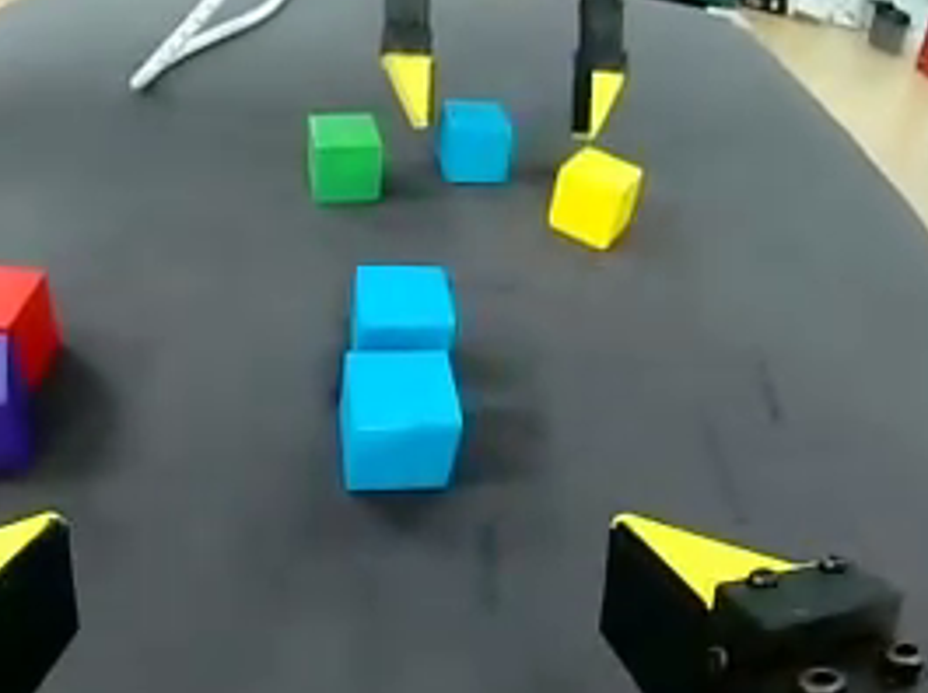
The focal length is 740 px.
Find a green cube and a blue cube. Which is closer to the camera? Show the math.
Green cube: pixel (348, 138), depth ~ 32.3 cm
Blue cube: pixel (393, 418), depth ~ 19.6 cm
Compare the depths: 19.6 < 32.3
Closer: blue cube
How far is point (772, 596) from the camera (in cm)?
6.5
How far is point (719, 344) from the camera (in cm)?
27.1
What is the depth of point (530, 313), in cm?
28.0
